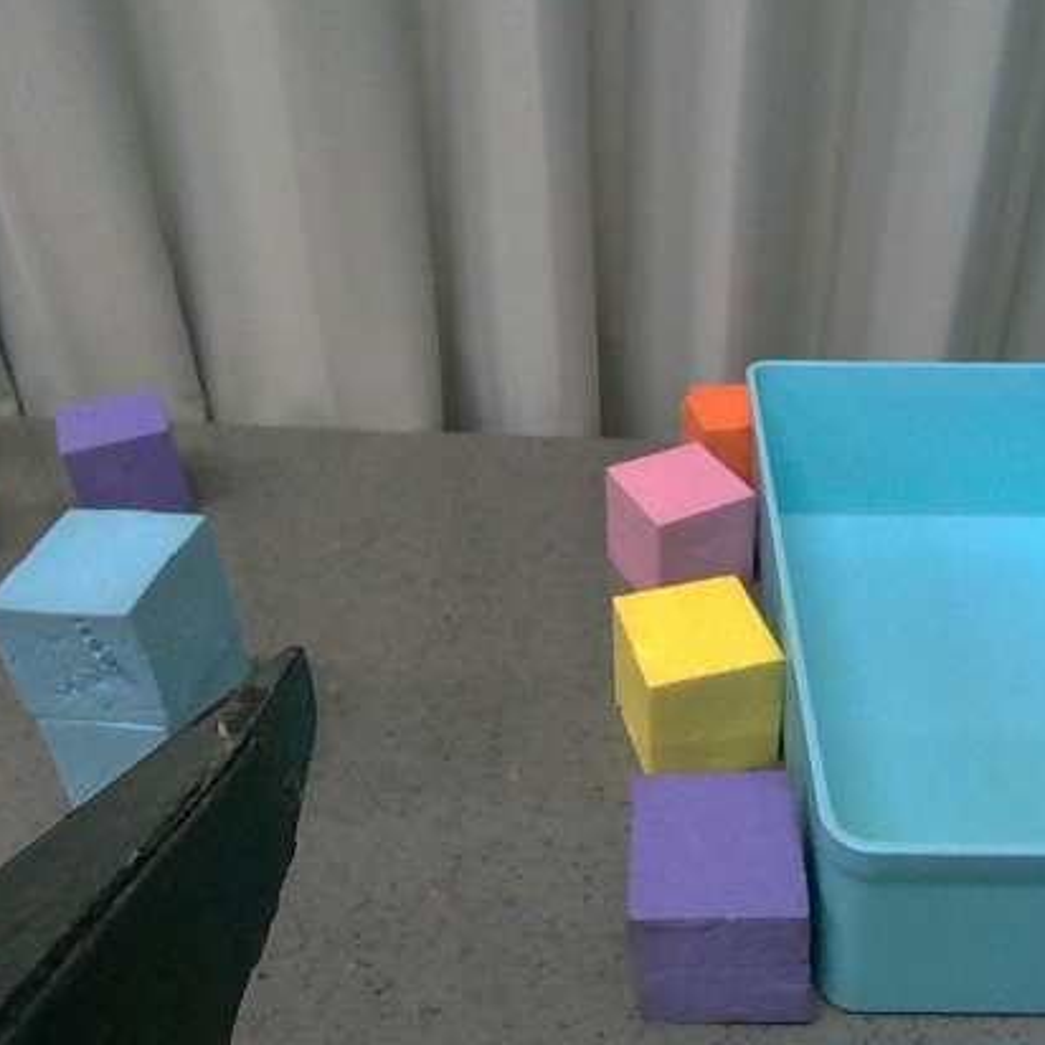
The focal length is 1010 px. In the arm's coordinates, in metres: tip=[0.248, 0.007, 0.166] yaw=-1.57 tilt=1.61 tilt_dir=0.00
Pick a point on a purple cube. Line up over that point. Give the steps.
Purple cube: at (716, 853)
Where the gripper would land: below the image
Error right in the image ≈ 0.016 m
Error up in the image ≈ 0.155 m
Image right, in the arm's axes = (cos(yaw), sin(yaw)) = (cos(-1.57), sin(-1.57)) = (0.001, -1.000)
Image up, in the arm's axes = (-sin(yaw), cos(yaw)) = (1.000, 0.001)
Move = error right * image right + error up * image up = 0.016 * (0.001, -1.000) + 0.155 * (1.000, 0.001) = (0.155, -0.016) m
Goal = tip + move = (0.248, 0.007) + (0.155, -0.016) = (0.403, -0.009) m
Length of the move = sqrt(0.155^2 + (-0.016)^2) = 0.156 m
Lined up before moving (within 0.02 m)? 0.156 >= 0.02, so no
